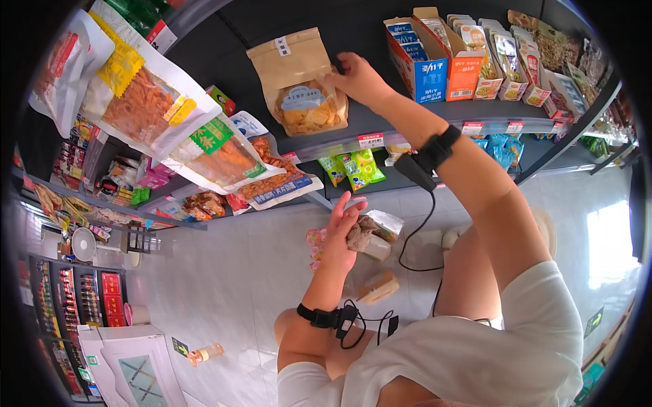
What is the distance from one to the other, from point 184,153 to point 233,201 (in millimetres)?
700

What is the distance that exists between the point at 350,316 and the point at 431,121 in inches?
14.25

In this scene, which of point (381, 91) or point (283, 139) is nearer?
point (381, 91)

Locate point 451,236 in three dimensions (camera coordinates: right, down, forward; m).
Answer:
(0.488, 0.098, 0.724)

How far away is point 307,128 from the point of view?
1.374ft

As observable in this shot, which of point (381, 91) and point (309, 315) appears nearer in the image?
point (381, 91)

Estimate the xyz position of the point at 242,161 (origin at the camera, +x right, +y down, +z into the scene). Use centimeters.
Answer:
(-14.6, -8.5, 32.2)

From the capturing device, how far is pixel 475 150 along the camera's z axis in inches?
8.46

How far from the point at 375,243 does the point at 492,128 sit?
481mm

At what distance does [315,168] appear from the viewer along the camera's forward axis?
2.723 feet

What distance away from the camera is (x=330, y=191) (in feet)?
2.80

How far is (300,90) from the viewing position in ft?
1.10

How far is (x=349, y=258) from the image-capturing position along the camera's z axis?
388mm

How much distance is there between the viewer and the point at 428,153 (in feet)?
0.82

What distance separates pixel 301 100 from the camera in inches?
13.56

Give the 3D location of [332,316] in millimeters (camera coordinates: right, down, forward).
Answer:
(6, 200, 362)

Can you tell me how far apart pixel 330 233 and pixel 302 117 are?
23.4 centimetres

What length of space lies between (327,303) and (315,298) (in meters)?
0.03

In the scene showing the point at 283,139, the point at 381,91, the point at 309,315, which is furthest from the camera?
the point at 283,139

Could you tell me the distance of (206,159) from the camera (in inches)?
11.60

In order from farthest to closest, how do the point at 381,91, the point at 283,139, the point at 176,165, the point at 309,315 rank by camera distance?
the point at 283,139, the point at 309,315, the point at 176,165, the point at 381,91

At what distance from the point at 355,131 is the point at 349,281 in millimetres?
670
